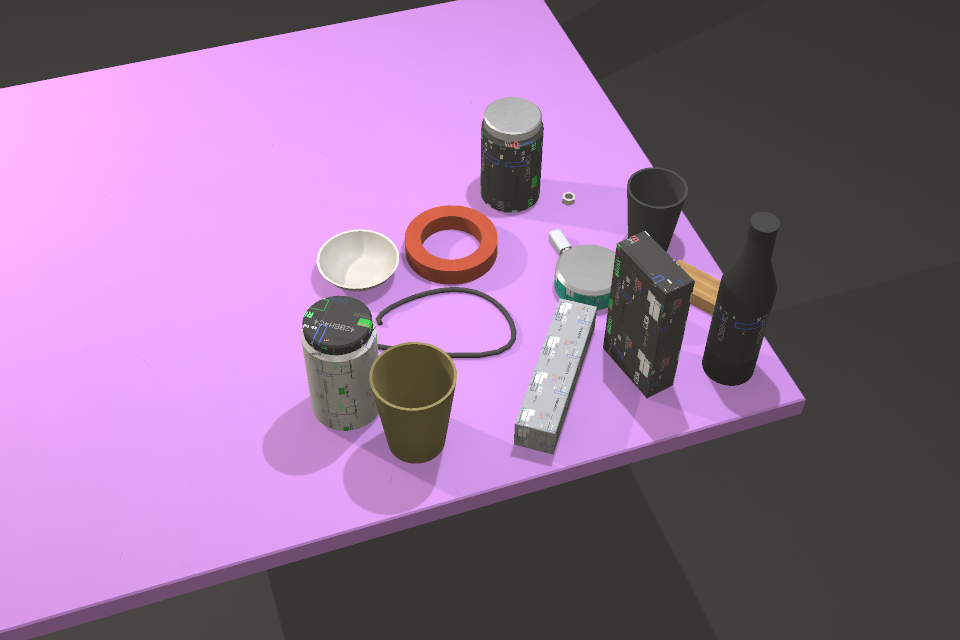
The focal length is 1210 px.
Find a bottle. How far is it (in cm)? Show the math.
Position in the image: (743, 306)
Opposite edges: (718, 290), (772, 306)
Apparent span = sqrt((772 - 718)^2 + (306 - 290)^2) = 56 px
True span: about 5.9 cm
Depth = focal length * true span / apparent span = 1210 * 5.9 / 56 = 127.5 cm
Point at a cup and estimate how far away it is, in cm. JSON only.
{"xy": [658, 194], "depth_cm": 150.6}
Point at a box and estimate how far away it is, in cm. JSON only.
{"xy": [647, 313], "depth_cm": 128.8}
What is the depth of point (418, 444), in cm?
127.4
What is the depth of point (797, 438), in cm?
230.8
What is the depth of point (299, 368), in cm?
139.4
